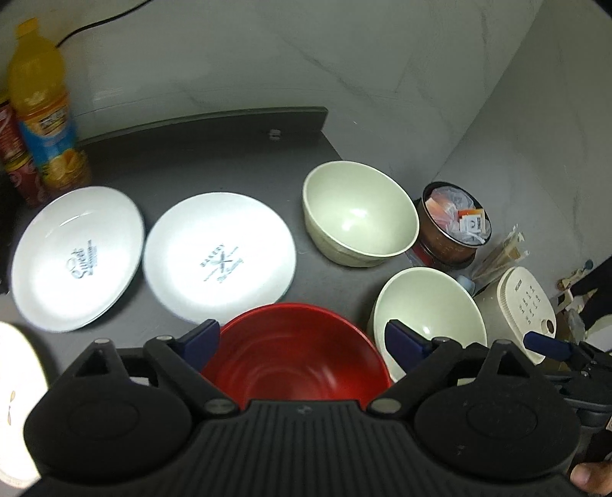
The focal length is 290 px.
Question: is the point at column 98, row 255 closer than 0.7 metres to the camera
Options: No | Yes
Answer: Yes

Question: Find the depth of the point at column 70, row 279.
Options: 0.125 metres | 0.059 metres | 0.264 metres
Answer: 0.264 metres

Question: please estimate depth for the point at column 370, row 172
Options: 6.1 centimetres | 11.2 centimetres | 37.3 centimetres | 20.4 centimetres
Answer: 37.3 centimetres

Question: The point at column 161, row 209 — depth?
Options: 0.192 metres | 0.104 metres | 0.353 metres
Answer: 0.353 metres

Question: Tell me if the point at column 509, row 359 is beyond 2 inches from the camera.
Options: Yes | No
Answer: Yes

